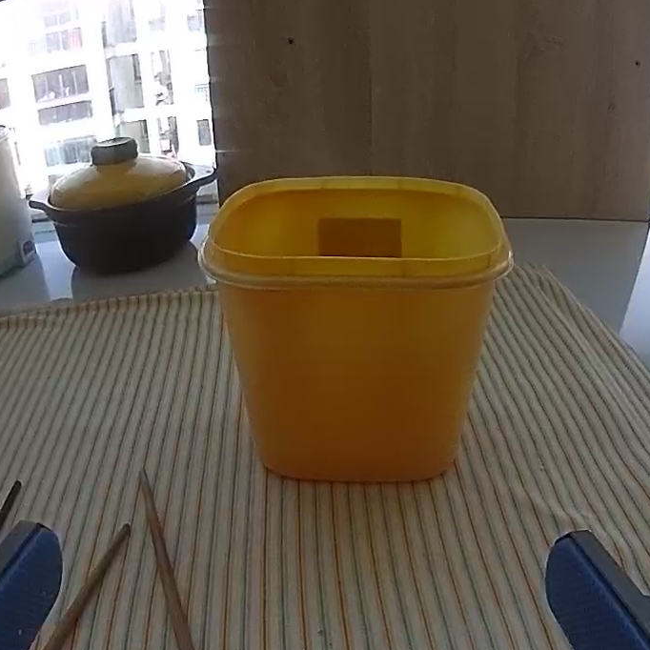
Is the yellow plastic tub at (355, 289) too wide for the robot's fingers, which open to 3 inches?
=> yes
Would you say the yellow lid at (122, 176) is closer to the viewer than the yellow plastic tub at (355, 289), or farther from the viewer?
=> farther
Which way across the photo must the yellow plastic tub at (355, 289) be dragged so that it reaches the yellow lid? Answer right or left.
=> left
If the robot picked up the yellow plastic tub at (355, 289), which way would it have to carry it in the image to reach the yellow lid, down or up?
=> up
